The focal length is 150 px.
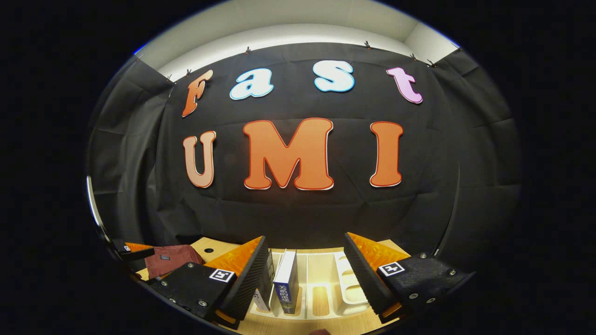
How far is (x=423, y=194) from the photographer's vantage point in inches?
20.66

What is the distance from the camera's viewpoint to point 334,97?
1.756 feet

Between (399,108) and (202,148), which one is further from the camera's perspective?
(202,148)

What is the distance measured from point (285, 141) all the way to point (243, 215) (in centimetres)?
41.0

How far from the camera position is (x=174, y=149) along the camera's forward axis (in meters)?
0.643

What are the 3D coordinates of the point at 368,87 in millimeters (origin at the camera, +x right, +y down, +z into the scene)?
(313, -425, 517)

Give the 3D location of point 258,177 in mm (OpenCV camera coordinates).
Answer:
(-158, 29, 573)

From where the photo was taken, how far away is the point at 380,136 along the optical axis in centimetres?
51.7

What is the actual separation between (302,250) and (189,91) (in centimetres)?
125.4

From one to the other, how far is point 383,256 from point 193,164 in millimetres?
809

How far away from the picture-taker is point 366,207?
0.558m

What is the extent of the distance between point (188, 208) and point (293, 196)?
2.068ft

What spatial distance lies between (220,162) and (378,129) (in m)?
0.689

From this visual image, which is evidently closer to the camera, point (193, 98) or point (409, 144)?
point (409, 144)

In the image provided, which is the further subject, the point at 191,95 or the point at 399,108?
the point at 191,95

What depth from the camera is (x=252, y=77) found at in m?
0.579

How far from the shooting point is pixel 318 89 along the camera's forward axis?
0.544 m

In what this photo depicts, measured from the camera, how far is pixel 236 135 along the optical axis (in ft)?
1.893

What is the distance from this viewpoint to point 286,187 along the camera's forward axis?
0.571m

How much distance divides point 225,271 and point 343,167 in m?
0.529

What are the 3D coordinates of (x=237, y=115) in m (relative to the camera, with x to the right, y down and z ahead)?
(-0.268, -0.277, 0.576)
